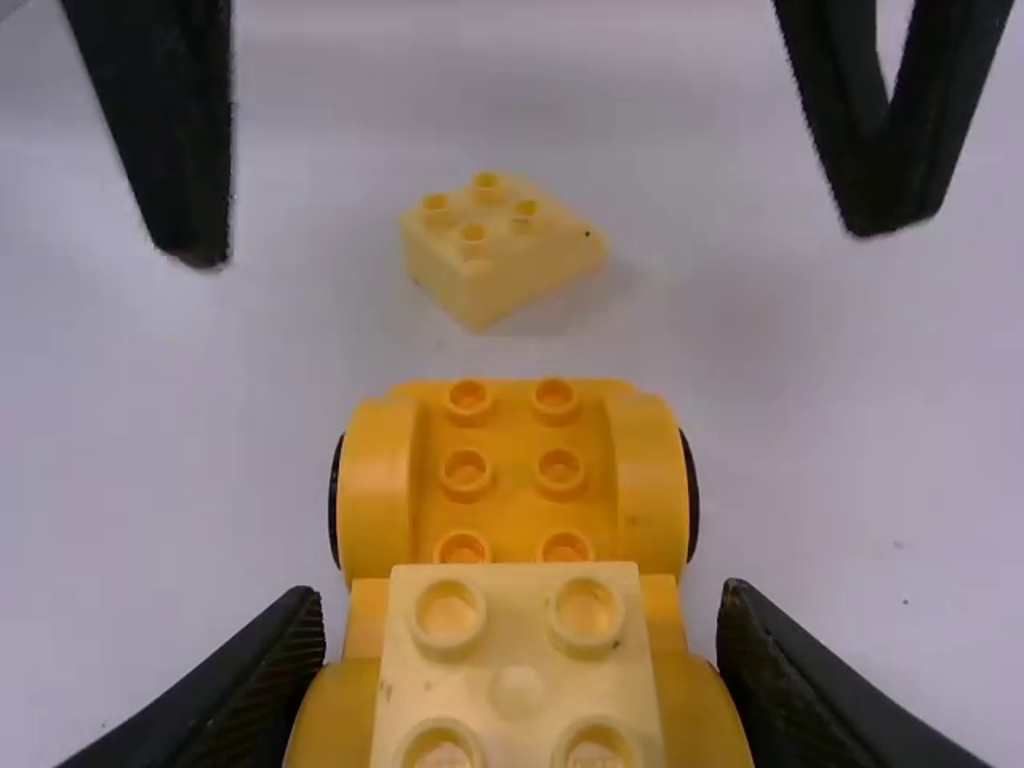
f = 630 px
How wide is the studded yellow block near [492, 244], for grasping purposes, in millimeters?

43 millimeters

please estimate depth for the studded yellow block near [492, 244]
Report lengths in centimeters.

15.5 centimeters

